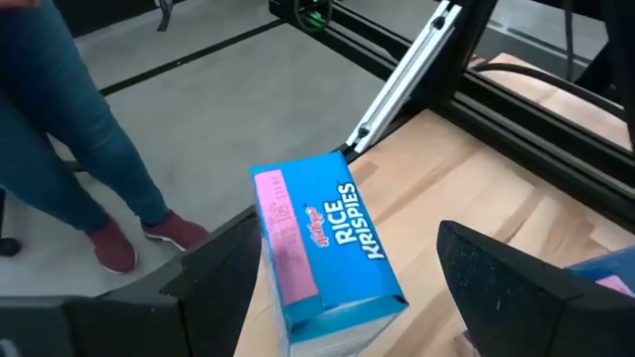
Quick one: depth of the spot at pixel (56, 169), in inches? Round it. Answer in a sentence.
The range from the camera to the spot at pixel (56, 169) is 29 inches.

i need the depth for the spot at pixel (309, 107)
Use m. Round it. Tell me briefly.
The spot at pixel (309, 107) sits 1.49 metres from the camera.

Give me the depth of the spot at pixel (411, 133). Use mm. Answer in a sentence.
Looking through the camera, the spot at pixel (411, 133) is about 322 millimetres away.

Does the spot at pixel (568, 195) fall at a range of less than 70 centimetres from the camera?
yes

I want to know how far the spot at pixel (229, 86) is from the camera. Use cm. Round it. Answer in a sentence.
From where the picture was taken, the spot at pixel (229, 86) is about 157 centimetres away.

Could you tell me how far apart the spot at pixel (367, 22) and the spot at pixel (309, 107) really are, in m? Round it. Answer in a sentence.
The spot at pixel (309, 107) lies at a distance from the spot at pixel (367, 22) of about 1.09 metres.

